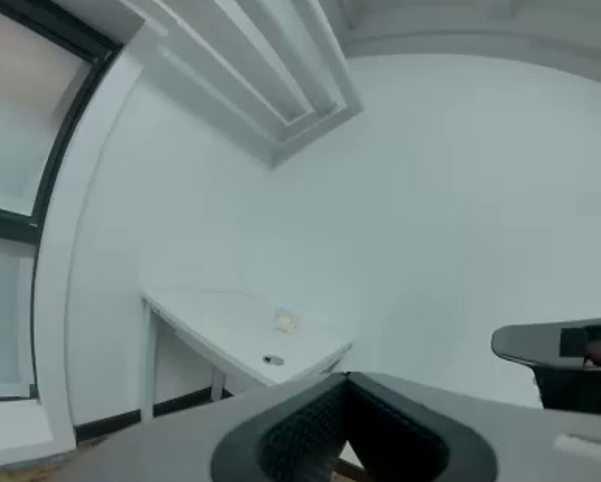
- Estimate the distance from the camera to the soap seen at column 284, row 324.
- About 94.8 centimetres
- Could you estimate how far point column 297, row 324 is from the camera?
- About 108.1 centimetres
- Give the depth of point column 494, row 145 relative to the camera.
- About 87.0 centimetres
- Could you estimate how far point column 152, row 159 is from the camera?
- About 93.2 centimetres
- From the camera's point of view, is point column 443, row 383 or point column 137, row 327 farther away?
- Point column 137, row 327
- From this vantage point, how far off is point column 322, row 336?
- About 97.6 centimetres
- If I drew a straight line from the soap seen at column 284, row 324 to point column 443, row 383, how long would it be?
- About 72.7 centimetres
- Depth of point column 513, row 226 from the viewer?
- About 75.4 centimetres
